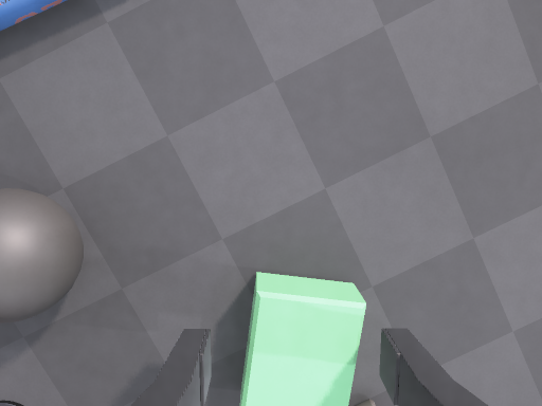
Which is closer to the camera if you compare the block at (302,342) and the spot at pixel (185,327)?
block at (302,342)
what is distance of the spot at pixel (147,259) to the camera
Answer in inches. Digits only.
5.9
Please determine how far apart the spot at pixel (70,182) and the spot at pixel (221,73) are. Answer in inches. Digits only.
2.5
Report the point-to-point distance between the spot at pixel (21,369) and the block at (302,342). Answer in inches. Digits only.
4.1
